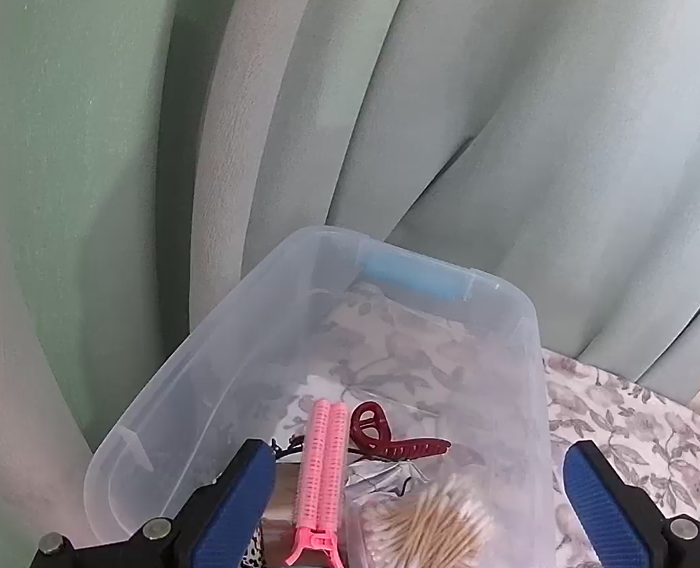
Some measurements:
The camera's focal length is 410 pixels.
Please tell me the depth of the surface at (x=462, y=129) as seen from the camera. Answer in a sentence.
In this image, the depth of the surface at (x=462, y=129) is roughly 15.6 in.

In terms of depth, which comes first from the camera: the surface at (x=155, y=380) or the surface at (x=578, y=288)? Answer in a sentence.
From the camera's viewpoint, the closer of the surface at (x=155, y=380) and the surface at (x=578, y=288) is the surface at (x=155, y=380).

how much deeper in the frame is the surface at (x=651, y=325) than the surface at (x=491, y=354)
Answer in a sentence.
The difference in camera distance, the surface at (x=651, y=325) minus the surface at (x=491, y=354), is 3.6 in.

Distance from the surface at (x=491, y=354) to the surface at (x=651, y=325)? Answer in a sentence.
Going straight from the surface at (x=651, y=325) to the surface at (x=491, y=354) covers 10.9 in.

